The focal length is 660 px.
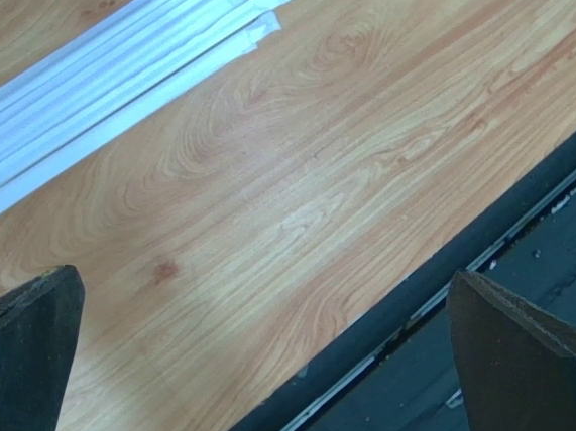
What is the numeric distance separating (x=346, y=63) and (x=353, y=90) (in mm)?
19

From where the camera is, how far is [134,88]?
394mm

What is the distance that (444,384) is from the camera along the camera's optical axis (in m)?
0.505

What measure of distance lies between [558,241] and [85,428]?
387mm

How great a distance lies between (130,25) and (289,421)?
289 mm

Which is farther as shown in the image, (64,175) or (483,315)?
(64,175)

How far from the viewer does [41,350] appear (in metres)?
0.123

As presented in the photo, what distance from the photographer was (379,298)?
0.481m

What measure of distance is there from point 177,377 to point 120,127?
0.165m

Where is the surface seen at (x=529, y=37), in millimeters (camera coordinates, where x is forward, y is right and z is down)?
(511, 187, -138)

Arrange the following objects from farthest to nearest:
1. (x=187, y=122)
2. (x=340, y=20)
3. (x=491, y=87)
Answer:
(x=491, y=87) > (x=340, y=20) > (x=187, y=122)

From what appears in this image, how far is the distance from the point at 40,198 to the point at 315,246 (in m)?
0.183

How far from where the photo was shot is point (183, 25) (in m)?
0.402

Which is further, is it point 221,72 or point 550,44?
point 550,44

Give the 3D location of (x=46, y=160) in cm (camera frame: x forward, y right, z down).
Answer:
(37.8, -14.1, -3.2)

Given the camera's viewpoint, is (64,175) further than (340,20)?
No

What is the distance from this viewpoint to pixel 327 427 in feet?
1.544

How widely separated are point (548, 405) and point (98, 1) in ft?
1.175

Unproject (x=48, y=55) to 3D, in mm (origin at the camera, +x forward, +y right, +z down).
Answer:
(375, -139, -93)

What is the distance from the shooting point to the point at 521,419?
110mm

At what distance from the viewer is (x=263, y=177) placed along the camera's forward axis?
0.436m

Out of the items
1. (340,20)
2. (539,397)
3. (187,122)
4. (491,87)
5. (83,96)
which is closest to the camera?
(539,397)

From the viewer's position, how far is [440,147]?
489 mm
